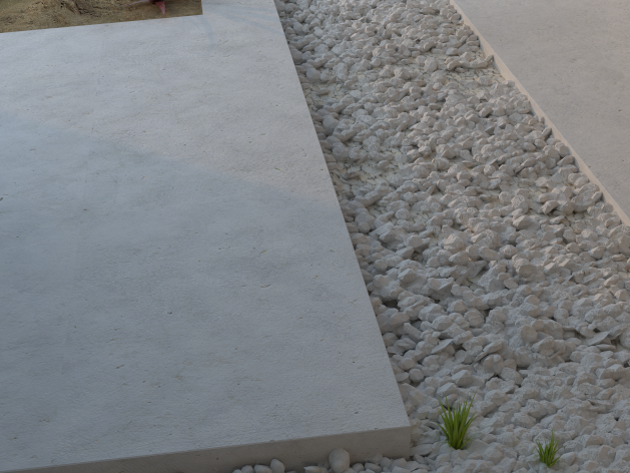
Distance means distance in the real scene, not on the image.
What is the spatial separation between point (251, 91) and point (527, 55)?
3.79 ft

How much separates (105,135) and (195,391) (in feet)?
4.41

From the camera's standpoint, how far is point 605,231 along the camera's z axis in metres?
2.66

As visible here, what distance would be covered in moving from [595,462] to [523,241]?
845 millimetres

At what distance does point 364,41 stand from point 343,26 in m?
0.19

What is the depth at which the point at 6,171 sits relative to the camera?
2.86 m

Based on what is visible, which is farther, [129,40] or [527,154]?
[129,40]

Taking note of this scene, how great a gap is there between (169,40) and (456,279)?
6.15 feet

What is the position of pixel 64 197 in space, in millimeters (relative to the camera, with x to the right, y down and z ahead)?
(-780, -120, 2718)

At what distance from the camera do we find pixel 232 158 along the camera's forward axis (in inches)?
114

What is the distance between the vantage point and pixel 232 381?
203 centimetres

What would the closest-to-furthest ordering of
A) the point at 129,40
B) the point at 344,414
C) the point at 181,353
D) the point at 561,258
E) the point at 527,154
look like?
1. the point at 344,414
2. the point at 181,353
3. the point at 561,258
4. the point at 527,154
5. the point at 129,40

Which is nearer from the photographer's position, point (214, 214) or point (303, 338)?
point (303, 338)

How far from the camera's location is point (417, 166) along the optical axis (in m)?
2.96

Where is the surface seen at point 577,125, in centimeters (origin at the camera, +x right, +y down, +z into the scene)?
(91, -38, 314)

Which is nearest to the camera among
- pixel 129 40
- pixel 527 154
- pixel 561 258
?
pixel 561 258

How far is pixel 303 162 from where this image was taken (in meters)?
2.86

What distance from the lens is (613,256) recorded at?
8.36 feet

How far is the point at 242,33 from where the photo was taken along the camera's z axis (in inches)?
149

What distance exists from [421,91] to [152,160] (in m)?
1.13

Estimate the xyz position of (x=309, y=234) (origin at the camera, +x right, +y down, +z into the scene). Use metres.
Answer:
(-0.02, 0.00, 2.52)

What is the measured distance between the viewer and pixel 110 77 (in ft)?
11.3
